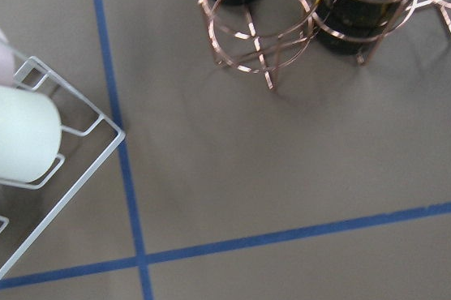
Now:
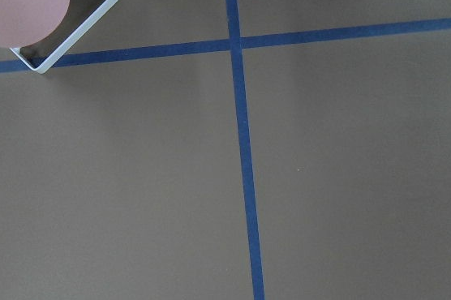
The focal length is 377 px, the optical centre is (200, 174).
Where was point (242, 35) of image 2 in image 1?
[147, 252]
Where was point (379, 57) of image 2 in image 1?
[274, 263]
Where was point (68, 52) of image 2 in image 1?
[4, 277]
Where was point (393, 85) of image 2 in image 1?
[291, 289]
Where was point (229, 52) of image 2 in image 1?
[136, 268]
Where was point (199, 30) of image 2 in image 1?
[110, 250]
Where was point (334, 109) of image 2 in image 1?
out of view
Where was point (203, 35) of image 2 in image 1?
[113, 254]
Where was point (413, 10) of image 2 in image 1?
[301, 216]
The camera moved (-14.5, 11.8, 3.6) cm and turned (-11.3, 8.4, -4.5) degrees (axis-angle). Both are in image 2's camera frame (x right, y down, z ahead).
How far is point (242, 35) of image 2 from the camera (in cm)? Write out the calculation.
Same point in image 1: (147, 252)
Lens distortion: small
Without the rotation = (147, 252) rotated by (11.3, -8.4, 4.5) degrees = (87, 171)
Disparity in x = 87 − 242 = -155 px
Pixels from centre = 87 − 200 = -113 px
Depth = (focal length × move right − pixels from centre × move ahead) / disparity = (377 × (-14.5) − (-113) × 3.6) / (-155) = (-5466.5 − (-406.8)) / (-155) = -5059.7 / (-155) = 32.6 cm
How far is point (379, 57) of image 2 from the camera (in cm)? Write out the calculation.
Same point in image 1: (274, 263)
Lens distortion: small
Without the rotation = (274, 263) rotated by (11.3, -8.4, 4.5) degrees = (212, 189)
Disparity in x = 212 − 379 = -167 px
Pixels from centre = 212 − 200 = 12 px
Depth = (focal length × move right − pixels from centre × move ahead) / disparity = (377 × (-14.5) − 12 × 3.6) / (-167) = (-5466.5 − 43.2) / (-167) = -5509.7 / (-167) = 33.0 cm
